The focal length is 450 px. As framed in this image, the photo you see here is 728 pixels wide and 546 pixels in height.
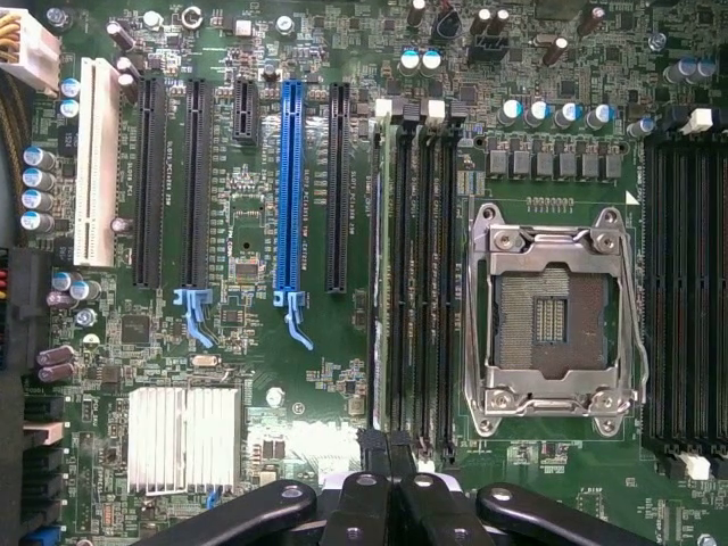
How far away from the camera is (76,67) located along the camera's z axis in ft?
0.649

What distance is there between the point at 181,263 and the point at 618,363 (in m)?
0.198

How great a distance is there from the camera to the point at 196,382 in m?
0.196

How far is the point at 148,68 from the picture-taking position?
0.655 ft

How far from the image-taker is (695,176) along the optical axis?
0.666 feet

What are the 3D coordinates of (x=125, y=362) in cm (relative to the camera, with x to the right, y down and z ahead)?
(-10.5, 3.7, 19.6)

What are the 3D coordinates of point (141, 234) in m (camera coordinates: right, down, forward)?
(-0.095, -0.019, 0.190)

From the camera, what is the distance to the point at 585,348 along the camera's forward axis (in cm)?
20.0

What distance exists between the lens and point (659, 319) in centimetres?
20.1

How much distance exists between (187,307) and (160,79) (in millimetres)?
102

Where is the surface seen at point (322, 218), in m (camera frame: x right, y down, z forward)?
(-0.018, -0.026, 0.200)

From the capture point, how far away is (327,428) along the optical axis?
0.198 metres

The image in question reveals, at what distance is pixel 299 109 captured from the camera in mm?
193

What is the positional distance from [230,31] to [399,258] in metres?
0.128

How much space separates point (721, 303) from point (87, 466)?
0.294 m

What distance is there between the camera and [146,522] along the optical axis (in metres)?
0.194

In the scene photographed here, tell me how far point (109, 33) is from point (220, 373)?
0.153 meters

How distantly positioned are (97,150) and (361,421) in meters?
0.161
